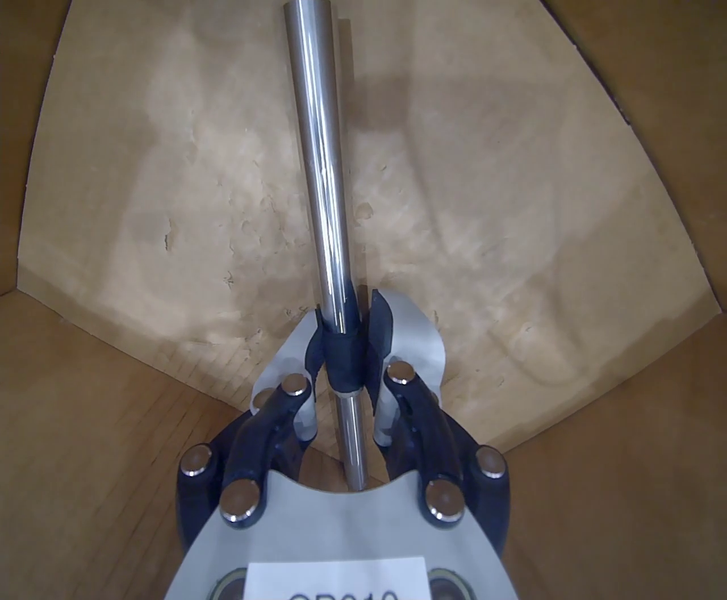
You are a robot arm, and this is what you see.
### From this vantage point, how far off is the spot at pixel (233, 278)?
12.6 cm

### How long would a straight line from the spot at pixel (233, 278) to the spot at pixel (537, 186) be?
13.3 cm

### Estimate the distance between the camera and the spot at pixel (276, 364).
9.1 cm

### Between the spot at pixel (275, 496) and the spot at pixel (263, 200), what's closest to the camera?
The spot at pixel (275, 496)

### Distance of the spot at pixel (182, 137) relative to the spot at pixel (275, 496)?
12.2 cm

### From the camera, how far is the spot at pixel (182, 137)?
9.9 cm

